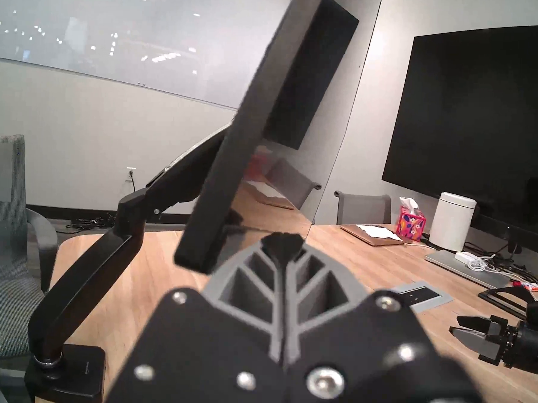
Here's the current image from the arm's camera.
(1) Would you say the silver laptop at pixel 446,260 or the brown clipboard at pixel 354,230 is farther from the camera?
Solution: brown clipboard
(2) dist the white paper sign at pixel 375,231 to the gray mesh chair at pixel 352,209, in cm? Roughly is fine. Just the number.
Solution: 22
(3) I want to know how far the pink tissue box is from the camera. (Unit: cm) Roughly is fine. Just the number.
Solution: 140
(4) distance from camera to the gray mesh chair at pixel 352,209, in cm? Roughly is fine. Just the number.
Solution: 154
